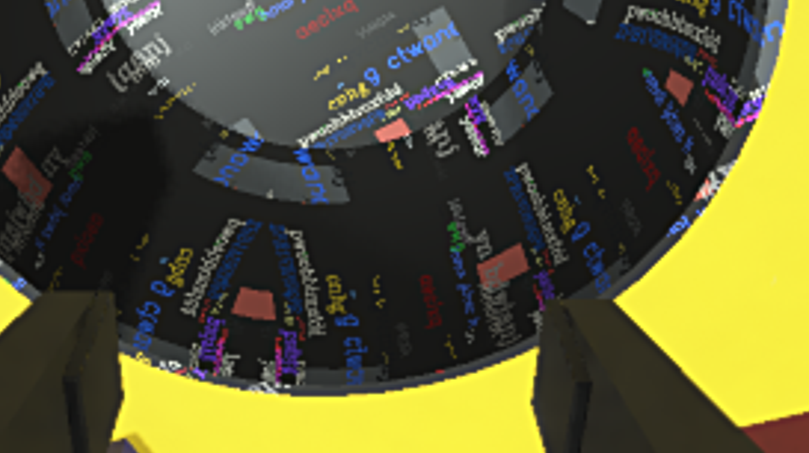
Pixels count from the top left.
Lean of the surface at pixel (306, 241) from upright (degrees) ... 23 deg
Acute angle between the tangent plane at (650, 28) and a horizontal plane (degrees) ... 70 deg
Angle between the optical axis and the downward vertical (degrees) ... 35 deg
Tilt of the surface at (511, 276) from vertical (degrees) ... 9 deg
